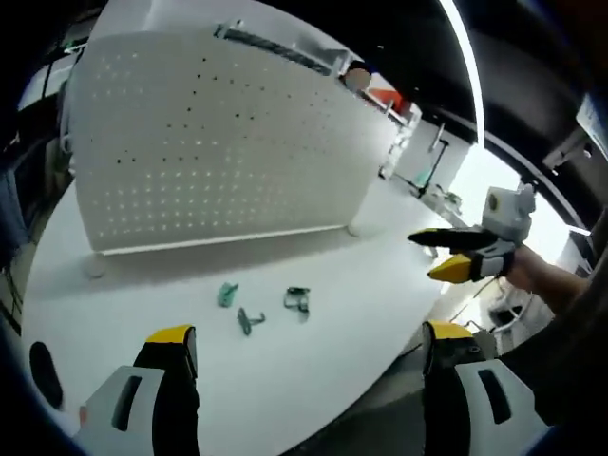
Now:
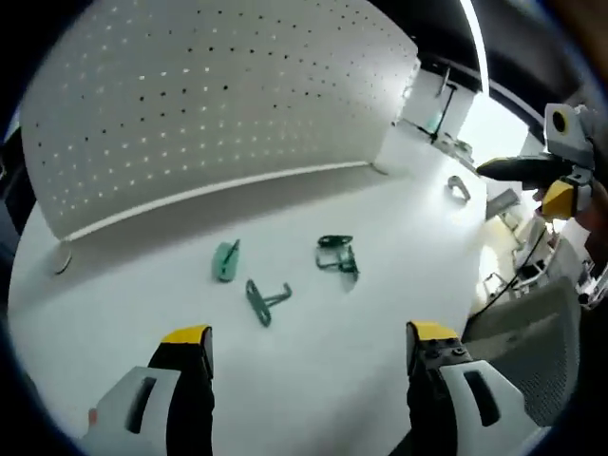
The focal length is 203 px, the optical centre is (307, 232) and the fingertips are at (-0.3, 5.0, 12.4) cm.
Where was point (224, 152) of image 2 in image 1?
[227, 212]
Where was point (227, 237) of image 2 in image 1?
[229, 278]
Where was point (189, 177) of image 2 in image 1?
[201, 227]
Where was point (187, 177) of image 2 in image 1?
[199, 227]
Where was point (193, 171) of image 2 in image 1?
[201, 222]
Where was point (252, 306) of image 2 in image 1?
[240, 323]
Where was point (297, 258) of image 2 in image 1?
[272, 299]
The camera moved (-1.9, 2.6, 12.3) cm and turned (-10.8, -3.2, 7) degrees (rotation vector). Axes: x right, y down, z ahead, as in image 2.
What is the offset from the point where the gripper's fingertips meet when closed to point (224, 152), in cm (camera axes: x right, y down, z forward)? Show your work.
In image 1: (227, 212)
Lens distortion: too large to triangulate
Depth ≈ 24.9 cm
Right of the camera ≈ -11.5 cm
Down from the camera ≈ -11.1 cm
Offset = (right, down, depth) - fingertips = (-11.5, -11.1, 24.9) - (-0.3, 5.0, 12.4) = (-11.2, -16.1, 12.5) cm
Between the fingers? no
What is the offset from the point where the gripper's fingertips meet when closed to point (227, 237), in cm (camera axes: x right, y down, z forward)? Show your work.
In image 1: (229, 278)
Lens distortion: too large to triangulate
Depth ≈ 22.3 cm
Right of the camera ≈ -9.3 cm
Down from the camera ≈ 0.6 cm
Offset = (right, down, depth) - fingertips = (-9.3, 0.6, 22.3) - (-0.3, 5.0, 12.4) = (-9.0, -4.4, 9.9) cm
Between the fingers? no
